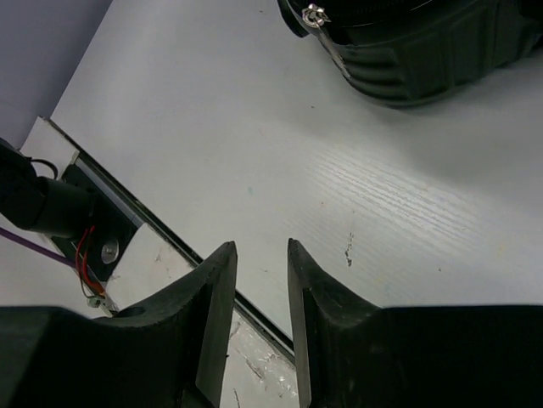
Query: What is the distance between the camera and point (224, 17)? Use a full sentence.
Result: The distance from the camera to point (224, 17) comes out to 37.9 cm.
Query: Can you tell how far point (136, 130) is from the camera? Use a full sentence.
Result: From the lens, point (136, 130) is about 41.5 cm away.
Query: Which is nearest the camera out of point (136, 225) and point (422, 32)? Use a full sentence.
Result: Of point (136, 225) and point (422, 32), the lower depth value goes to point (422, 32).
